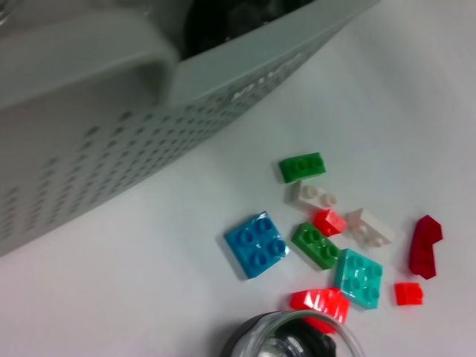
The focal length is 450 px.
The green block at pixel (308, 238): how wide?

About 1.7 cm

The white block at pixel (366, 227): how wide?

About 1.8 cm

Work out how far the blue block at pixel (258, 247) is from the camera's viewpoint.

About 27.5 cm

what length is the white block at pixel (366, 227)

About 3.3 cm

Can u tell how long the green block at pixel (308, 238) is

About 3.3 cm

distance camera the white block at pixel (366, 227)

About 31.8 cm

If I drew a straight line from the green block at pixel (308, 238) to the blue block at pixel (258, 247), how long would it be?

About 3.8 cm

